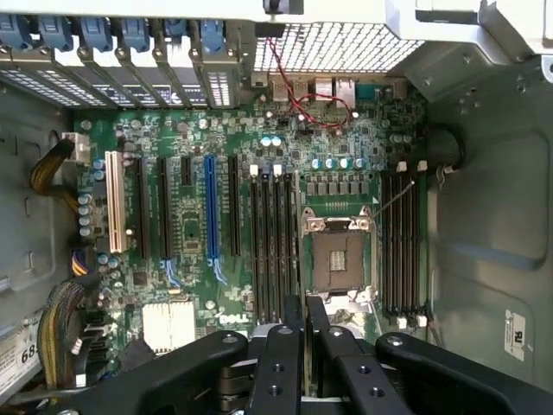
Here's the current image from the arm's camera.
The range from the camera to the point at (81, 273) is 26.5 centimetres.
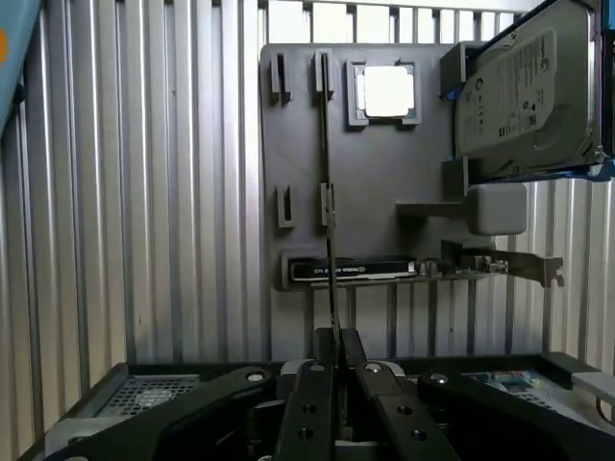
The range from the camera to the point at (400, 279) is 27.0 centimetres.
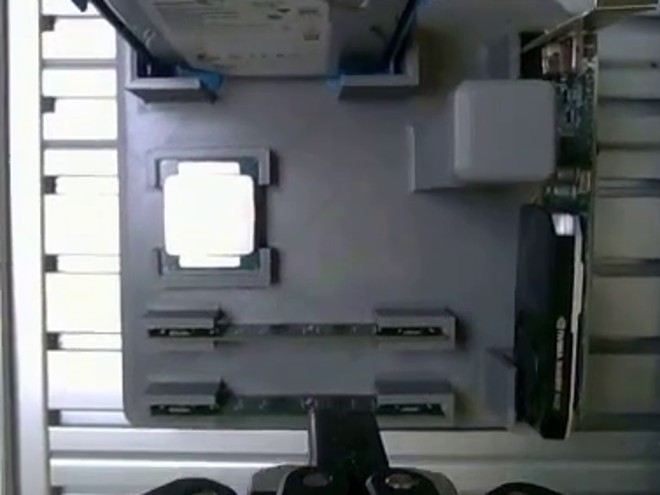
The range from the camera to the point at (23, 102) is 33.7 centimetres.
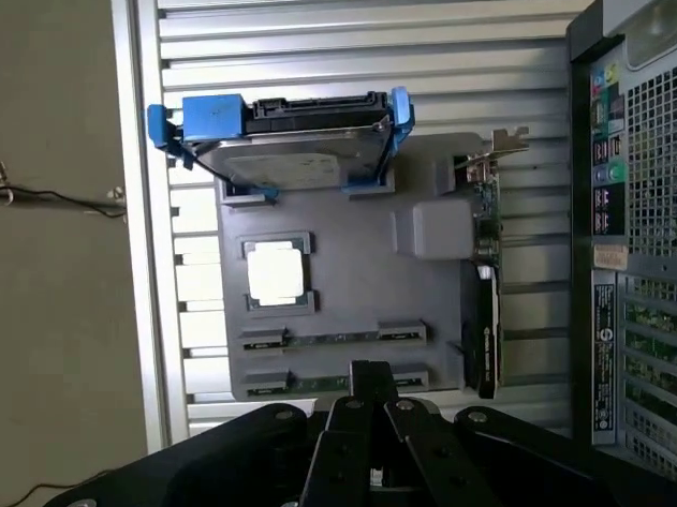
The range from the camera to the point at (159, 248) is 35.3 centimetres.
